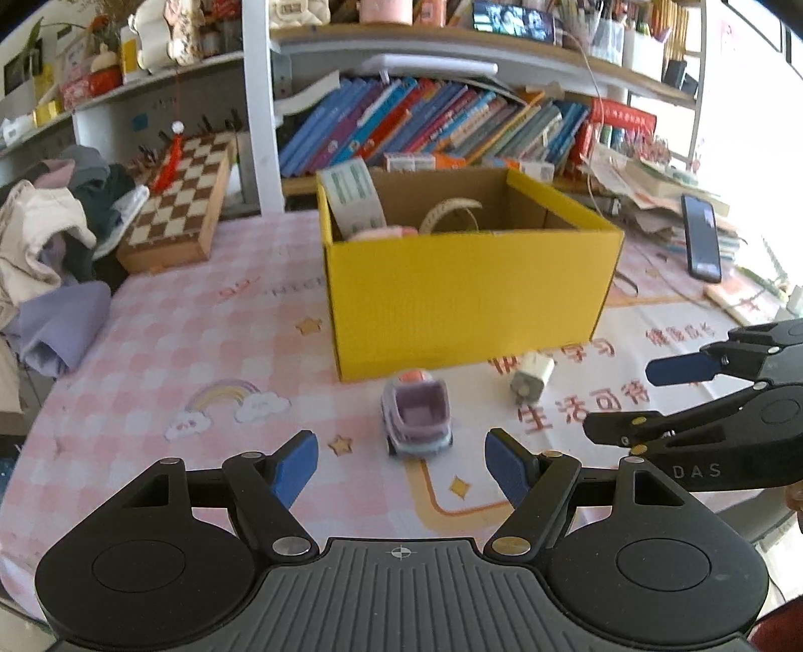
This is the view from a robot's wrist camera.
The left gripper takes the yellow cardboard box at (x=467, y=296) and the right gripper takes the white charger plug, both held across their width. Which gripper is closed further, right arm or left arm? right arm
Would moving the gripper leftward in the image take it from the purple toy car toward the phone? no
In a list sorted by increasing x-coordinate, would an object exactly at the image centre come after or before the white charger plug? before
Splitting the image down the middle and listing items per half, on which half's list, right or left, does the phone not appear? left
If this image were projected onto a see-through screen, is the white charger plug on the left or right for viewers behind the screen? left
If a short strip of tape had to go all the way around its width, which is it less likely to reach around, the purple toy car or the yellow cardboard box at (x=467, y=296)? the yellow cardboard box
